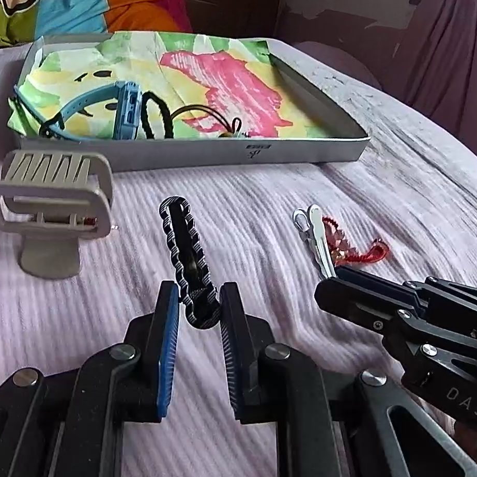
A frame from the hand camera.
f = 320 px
closest to lens, the shallow grey box lid or the bright printed cloth: shallow grey box lid
sensor-to-light blue watch distance (centimetres): 21.3
point-to-point distance the shallow grey box lid near 254,151–the white hair clip near 312,231 (centimetres): 8.5
the black patterned hair clip near 186,259 distance from viewpoint (centimetres): 12.4
the black patterned hair clip near 186,259 grip opening (centimetres): 1.3
